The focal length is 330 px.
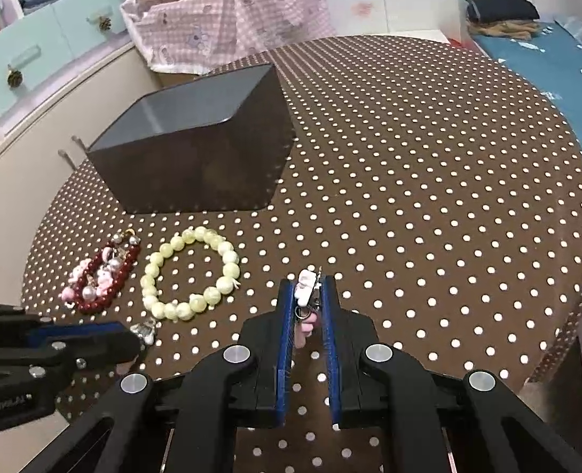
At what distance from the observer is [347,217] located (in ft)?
0.65

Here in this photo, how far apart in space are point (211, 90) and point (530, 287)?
0.24 metres

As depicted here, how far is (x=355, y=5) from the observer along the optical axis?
1.34 metres

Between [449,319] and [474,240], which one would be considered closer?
[449,319]

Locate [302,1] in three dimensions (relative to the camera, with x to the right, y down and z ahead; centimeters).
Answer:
(3.9, -96.6, 111.4)

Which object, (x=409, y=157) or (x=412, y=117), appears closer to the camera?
(x=409, y=157)

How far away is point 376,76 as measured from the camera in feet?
1.05

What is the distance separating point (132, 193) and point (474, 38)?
1.51 meters

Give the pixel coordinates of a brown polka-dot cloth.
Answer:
(418, 177)

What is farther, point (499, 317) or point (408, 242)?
point (408, 242)

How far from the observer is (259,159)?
0.681ft

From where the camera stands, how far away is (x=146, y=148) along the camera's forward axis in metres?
0.20

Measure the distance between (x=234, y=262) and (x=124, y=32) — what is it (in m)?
1.31

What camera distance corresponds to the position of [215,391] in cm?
6.7

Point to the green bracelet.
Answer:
(189, 273)

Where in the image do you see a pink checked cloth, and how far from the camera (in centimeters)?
[231,1], 80.6 centimeters

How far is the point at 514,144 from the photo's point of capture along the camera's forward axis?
196 mm

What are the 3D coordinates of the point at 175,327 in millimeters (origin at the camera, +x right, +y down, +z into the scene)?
(-65, 53, 176)

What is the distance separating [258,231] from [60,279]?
0.19 m

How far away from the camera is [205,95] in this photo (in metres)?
0.22
